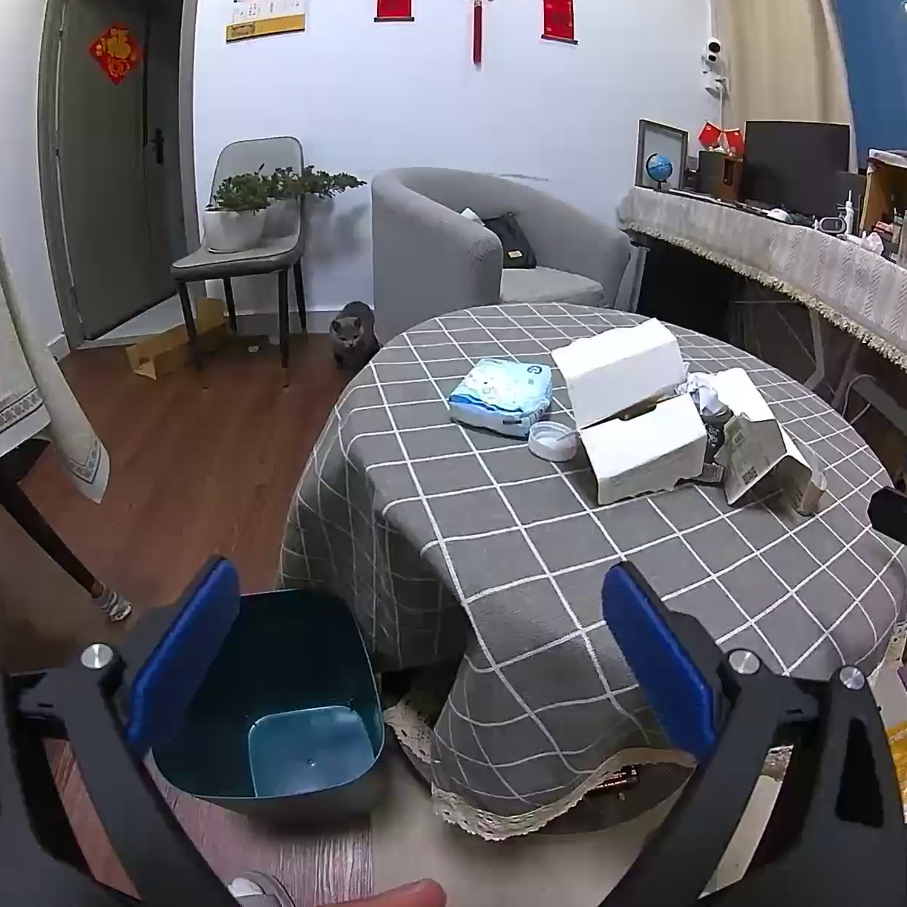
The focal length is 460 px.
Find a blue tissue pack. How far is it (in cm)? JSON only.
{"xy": [501, 395], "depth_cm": 29.9}
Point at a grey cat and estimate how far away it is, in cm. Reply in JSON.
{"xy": [352, 332], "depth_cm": 149.6}
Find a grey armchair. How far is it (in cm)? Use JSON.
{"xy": [435, 262], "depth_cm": 104.0}
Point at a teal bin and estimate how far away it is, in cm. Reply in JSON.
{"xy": [278, 738], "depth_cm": 53.2}
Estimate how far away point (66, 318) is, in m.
1.739
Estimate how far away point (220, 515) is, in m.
0.936
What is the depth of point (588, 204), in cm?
156.8
